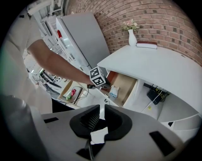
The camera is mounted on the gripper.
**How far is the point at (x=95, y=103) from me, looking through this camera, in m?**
1.044 meters

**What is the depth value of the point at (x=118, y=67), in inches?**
11.4 inches

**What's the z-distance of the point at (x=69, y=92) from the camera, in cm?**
90.8 centimeters

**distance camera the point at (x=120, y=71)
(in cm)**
26.3 centimeters

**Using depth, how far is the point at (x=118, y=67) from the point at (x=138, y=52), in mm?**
275 millimeters

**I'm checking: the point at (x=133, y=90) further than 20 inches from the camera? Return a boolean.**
false

